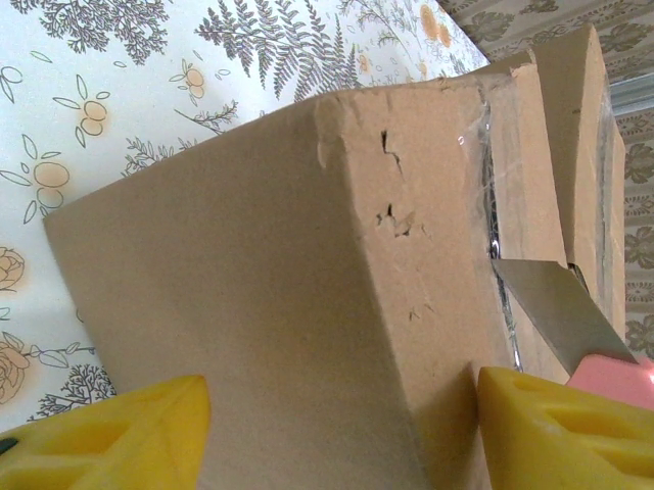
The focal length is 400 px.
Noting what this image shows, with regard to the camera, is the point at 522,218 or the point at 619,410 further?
the point at 522,218

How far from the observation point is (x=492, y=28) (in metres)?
0.543

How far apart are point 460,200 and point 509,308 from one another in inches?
1.63

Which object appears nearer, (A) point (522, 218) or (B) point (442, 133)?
(B) point (442, 133)

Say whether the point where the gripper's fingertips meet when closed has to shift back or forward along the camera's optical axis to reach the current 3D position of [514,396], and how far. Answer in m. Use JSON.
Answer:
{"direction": "back", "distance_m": 0.018}

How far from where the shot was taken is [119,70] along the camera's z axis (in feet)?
0.638

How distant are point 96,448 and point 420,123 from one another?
0.088m

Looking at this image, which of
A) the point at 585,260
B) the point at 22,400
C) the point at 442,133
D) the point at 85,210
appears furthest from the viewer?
the point at 585,260

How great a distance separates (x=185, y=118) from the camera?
0.220m

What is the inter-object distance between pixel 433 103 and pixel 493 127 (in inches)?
1.34

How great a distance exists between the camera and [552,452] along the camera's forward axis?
62 mm

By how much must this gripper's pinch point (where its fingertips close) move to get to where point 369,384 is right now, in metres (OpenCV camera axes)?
(0.006, -0.008, -0.017)

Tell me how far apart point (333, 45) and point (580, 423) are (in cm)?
32.2

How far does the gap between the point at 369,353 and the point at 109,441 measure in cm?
5.0

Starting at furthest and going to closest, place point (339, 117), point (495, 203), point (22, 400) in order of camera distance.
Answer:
point (22, 400), point (495, 203), point (339, 117)

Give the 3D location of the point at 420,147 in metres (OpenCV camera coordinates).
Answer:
(0.018, -0.020, 0.079)

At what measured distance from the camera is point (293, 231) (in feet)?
0.245

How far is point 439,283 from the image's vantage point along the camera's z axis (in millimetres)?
84

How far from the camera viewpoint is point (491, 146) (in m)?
0.108

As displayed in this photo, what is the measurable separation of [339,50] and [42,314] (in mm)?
283

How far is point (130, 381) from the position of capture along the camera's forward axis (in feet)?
0.525

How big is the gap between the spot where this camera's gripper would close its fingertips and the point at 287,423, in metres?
0.016

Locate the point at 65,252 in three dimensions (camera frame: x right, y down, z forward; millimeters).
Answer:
(-106, 3, 159)

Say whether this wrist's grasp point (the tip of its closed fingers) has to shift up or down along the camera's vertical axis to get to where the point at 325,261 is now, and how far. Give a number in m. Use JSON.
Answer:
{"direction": "up", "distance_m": 0.031}

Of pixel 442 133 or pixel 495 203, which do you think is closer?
pixel 442 133

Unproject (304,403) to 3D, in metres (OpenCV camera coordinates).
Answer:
(-0.006, 0.036, 0.090)

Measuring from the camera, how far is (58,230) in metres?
0.157
